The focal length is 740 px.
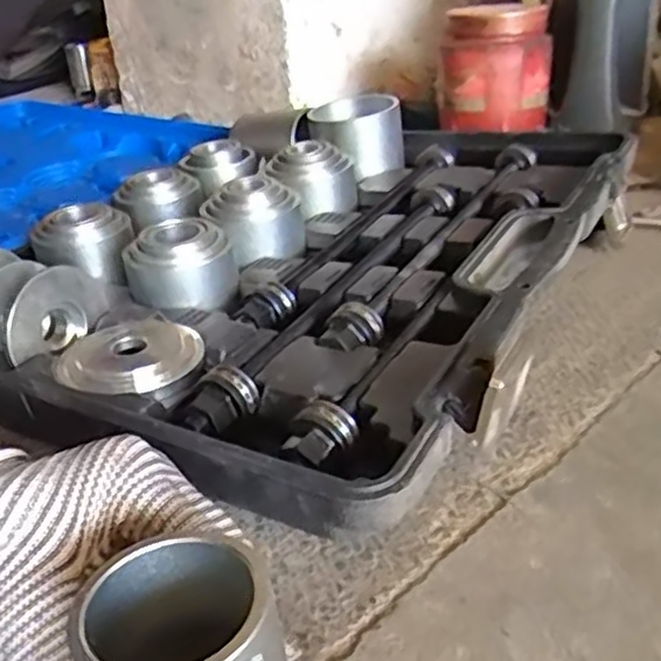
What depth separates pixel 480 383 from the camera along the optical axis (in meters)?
0.37

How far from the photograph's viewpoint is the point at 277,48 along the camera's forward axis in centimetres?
92.0

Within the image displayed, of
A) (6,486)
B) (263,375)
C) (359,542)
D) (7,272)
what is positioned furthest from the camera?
(7,272)

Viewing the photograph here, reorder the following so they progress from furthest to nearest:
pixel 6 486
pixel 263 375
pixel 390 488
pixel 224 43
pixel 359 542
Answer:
pixel 224 43 > pixel 263 375 > pixel 359 542 > pixel 390 488 > pixel 6 486

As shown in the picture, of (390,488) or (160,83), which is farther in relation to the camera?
(160,83)

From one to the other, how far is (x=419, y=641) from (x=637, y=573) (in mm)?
101

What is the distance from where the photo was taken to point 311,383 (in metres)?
0.40

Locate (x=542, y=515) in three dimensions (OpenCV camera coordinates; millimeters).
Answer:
(100, 88, 353)

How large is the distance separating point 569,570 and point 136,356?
0.26 meters

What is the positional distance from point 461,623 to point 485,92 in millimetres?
605

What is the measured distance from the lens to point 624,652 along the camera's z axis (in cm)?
28.4

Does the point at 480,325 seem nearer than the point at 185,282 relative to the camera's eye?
Yes

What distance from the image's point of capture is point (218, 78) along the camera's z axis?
3.359 ft

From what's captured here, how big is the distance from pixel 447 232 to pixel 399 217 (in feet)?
0.17

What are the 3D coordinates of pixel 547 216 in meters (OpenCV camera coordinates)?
(0.150, -0.079, 0.526)

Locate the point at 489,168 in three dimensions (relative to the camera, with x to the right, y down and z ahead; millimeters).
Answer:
(139, -141, 660)

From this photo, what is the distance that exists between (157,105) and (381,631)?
1007mm

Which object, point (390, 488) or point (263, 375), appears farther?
point (263, 375)

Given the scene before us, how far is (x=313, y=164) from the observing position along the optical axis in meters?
0.63

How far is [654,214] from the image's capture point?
66.6 centimetres

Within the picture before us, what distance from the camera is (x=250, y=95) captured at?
3.261 ft

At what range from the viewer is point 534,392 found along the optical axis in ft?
1.45

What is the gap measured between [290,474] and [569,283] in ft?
1.06
